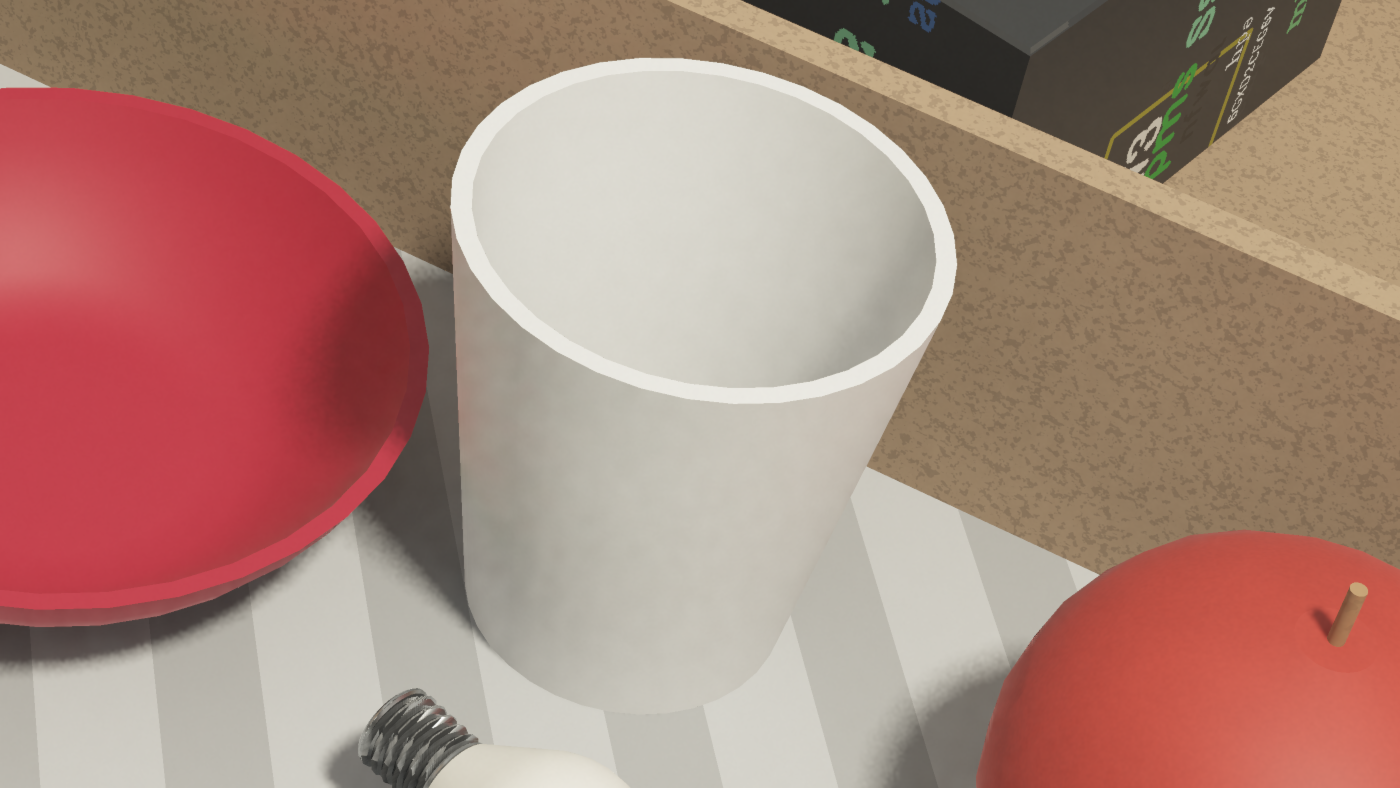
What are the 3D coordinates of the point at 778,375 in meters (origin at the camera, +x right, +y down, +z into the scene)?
(0.012, -0.003, 0.518)

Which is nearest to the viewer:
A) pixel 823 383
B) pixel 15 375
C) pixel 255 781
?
pixel 823 383

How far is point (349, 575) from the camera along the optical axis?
0.52 metres

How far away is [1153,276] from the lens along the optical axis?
503 mm

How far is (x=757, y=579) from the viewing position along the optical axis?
1.589 feet

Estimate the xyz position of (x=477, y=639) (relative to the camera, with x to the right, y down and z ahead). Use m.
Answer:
(-0.035, 0.038, 0.513)

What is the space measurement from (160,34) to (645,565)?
0.505ft

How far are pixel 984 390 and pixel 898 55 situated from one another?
0.06 metres

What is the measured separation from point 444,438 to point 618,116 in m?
0.07

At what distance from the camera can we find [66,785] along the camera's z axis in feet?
1.57

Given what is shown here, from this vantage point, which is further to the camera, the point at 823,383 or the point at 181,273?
the point at 181,273

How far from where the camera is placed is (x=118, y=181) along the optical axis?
1.793 ft

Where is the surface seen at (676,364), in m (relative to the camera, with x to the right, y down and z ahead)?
(-0.004, -0.005, 0.526)

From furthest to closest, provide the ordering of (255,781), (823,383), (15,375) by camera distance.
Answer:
(15,375), (255,781), (823,383)

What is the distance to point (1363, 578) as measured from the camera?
452 millimetres

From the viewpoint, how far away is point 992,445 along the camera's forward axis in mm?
538

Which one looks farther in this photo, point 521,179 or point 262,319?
point 262,319

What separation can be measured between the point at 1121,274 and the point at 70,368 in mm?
171

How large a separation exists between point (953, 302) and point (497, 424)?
0.09m

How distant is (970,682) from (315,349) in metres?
0.12

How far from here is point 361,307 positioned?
1.736ft

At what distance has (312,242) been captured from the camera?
53.8 centimetres
